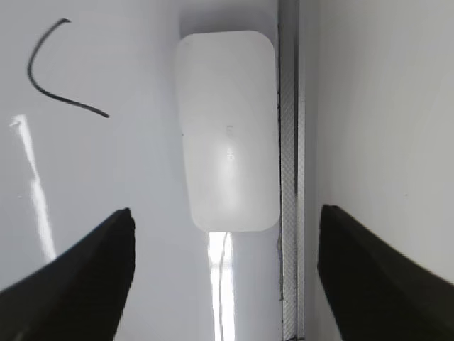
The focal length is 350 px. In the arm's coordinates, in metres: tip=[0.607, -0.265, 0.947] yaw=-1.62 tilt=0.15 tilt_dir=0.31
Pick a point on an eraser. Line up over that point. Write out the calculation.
Eraser: pixel (228, 131)
Spot straight below the gripper: (230, 147)
Error right in the picture ~ -0.002 m
Error up in the picture ~ 0.011 m
Picture right, in the arm's axes = (cos(yaw), sin(yaw)) = (cos(-1.62), sin(-1.62)) = (-0.049, -0.999)
Picture up, in the arm's axes = (-sin(yaw), cos(yaw)) = (0.999, -0.049)
Move = error right * picture right + error up * picture up = -0.002 * (-0.049, -0.999) + 0.011 * (0.999, -0.049) = (0.011, 0.001) m
Goal = tip + move = (0.607, -0.265) + (0.011, 0.001) = (0.618, -0.264) m
Length of the move = sqrt(0.011**2 + 0.001**2) = 0.011 m
Lined up already (within 0.02 m)? 0.011 < 0.02, so yes
